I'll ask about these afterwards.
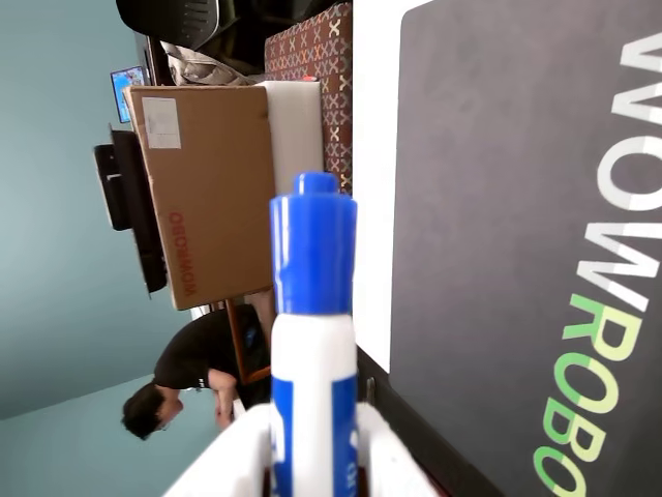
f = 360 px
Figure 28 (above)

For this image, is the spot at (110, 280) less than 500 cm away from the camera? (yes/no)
Yes
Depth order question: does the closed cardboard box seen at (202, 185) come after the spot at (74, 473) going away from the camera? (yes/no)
No
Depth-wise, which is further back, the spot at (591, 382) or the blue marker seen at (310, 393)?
The spot at (591, 382)
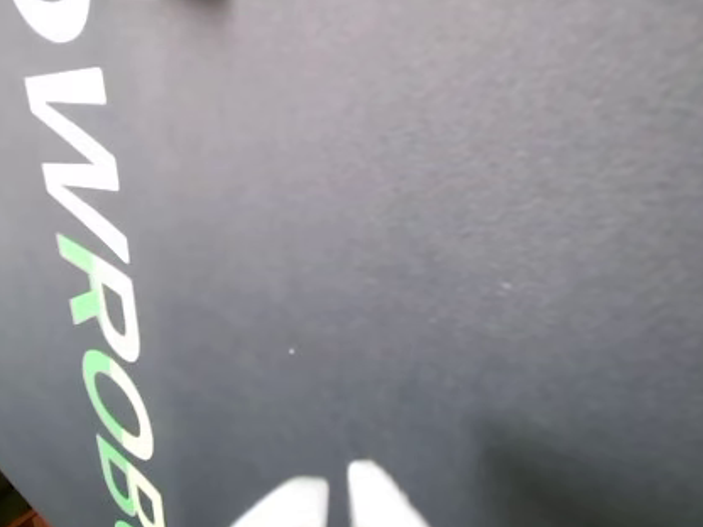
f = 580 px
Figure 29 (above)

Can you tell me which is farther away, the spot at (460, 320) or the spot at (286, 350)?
The spot at (286, 350)
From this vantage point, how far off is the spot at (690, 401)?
Roughly 7.4 cm
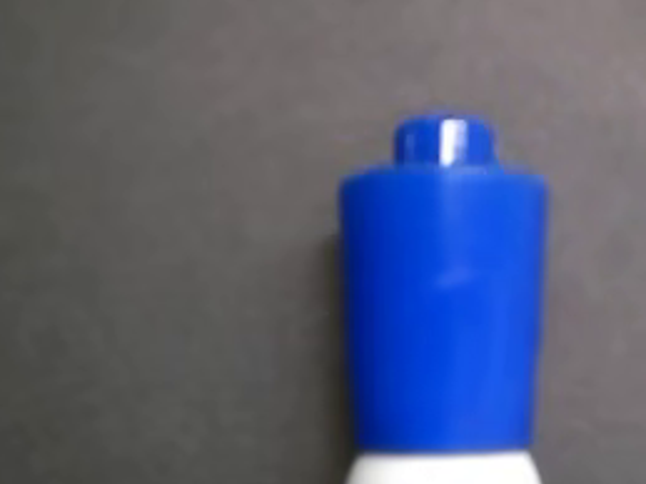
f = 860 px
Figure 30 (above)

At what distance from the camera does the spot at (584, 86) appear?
Roughly 8.4 cm
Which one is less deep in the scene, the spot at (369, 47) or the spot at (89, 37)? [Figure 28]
The spot at (369, 47)
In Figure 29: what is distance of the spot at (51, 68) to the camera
Roughly 13.4 cm
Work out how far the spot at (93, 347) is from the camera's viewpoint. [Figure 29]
Roughly 18.1 cm
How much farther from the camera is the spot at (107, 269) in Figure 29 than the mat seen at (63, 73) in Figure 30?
6.5 cm
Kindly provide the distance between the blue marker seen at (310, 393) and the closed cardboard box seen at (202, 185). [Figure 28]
Roughly 61.3 cm
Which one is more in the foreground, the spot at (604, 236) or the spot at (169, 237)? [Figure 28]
The spot at (604, 236)
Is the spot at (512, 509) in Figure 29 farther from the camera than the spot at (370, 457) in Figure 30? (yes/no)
Yes
